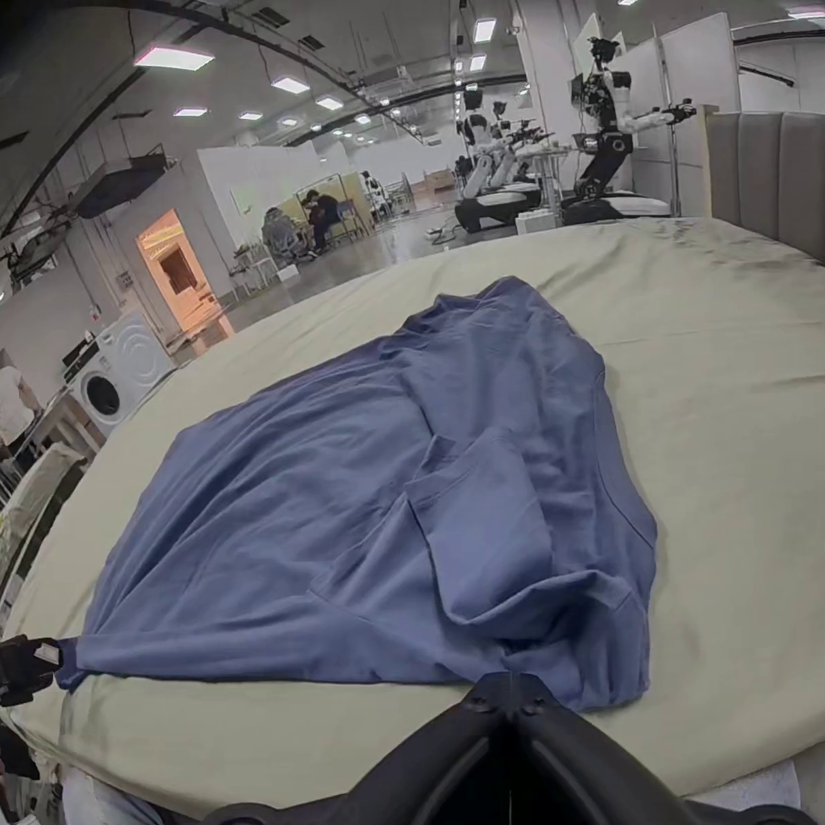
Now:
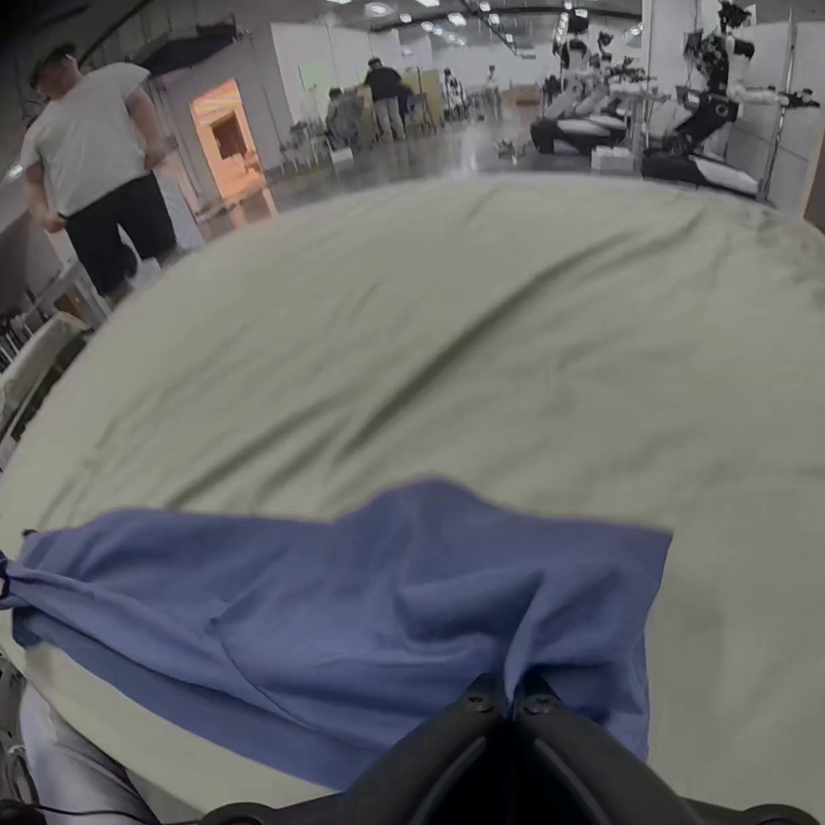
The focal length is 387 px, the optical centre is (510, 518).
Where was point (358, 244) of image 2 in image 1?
[339, 328]
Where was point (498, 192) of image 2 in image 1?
[448, 264]
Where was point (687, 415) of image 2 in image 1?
[649, 376]
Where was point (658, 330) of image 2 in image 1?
[609, 328]
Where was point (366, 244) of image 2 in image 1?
[347, 326]
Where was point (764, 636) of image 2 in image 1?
[768, 504]
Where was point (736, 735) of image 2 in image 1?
[778, 582]
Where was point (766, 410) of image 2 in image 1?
[713, 358]
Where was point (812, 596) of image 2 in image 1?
[798, 469]
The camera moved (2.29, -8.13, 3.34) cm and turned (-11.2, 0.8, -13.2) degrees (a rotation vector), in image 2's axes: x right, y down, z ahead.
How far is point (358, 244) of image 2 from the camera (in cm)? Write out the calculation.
In image 1: (339, 328)
Lens distortion: too large to triangulate
Depth by eye ≈ 47.6 cm
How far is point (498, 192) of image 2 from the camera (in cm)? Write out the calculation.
In image 1: (448, 264)
Lens distortion: too large to triangulate
Depth by eye ≈ 57.6 cm
